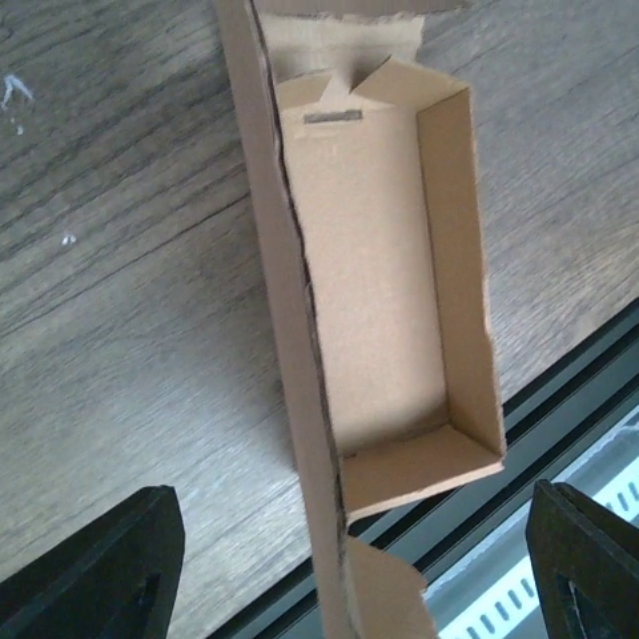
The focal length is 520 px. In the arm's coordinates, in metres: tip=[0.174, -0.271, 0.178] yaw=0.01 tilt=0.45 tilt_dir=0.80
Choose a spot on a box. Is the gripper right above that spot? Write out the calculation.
Box: at (357, 133)
Where the gripper would land: (242, 355)
Gap right in the image ≈ 0.059 m
Gap up in the image ≈ 0.109 m
Image right, in the arm's axes = (cos(yaw), sin(yaw)) = (cos(0.01), sin(0.01)) = (1.000, 0.010)
Image up, in the arm's axes = (-sin(yaw), cos(yaw)) = (-0.010, 1.000)
Move = gap right × image right + gap up × image up = 0.059 × (1.000, 0.010) + 0.109 × (-0.010, 1.000) = (0.058, 0.110) m
Target = tip + move = (0.174, -0.271) + (0.058, 0.110) = (0.232, -0.161) m
Distance to move = √(0.058² + 0.110²) = 0.124 m
Lined up (within 0.02 m)? 0.124 ≥ 0.02, so no
